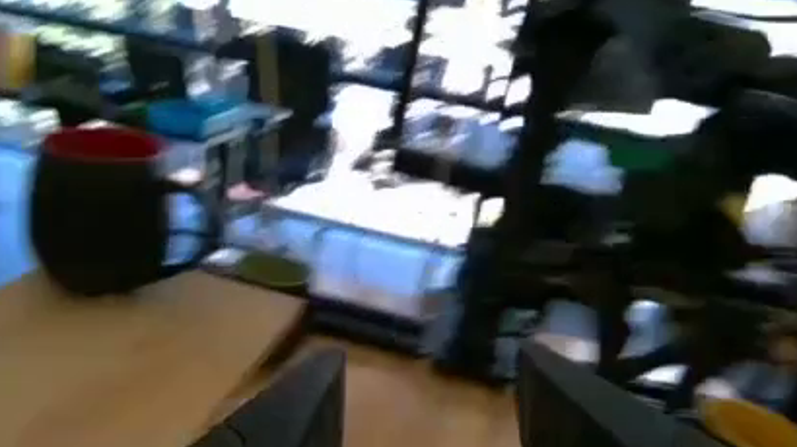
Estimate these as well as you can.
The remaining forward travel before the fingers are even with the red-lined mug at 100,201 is 314 mm.
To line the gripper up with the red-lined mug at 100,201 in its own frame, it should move 193 mm to the left and 53 mm down.
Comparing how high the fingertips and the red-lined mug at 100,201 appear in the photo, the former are lower.
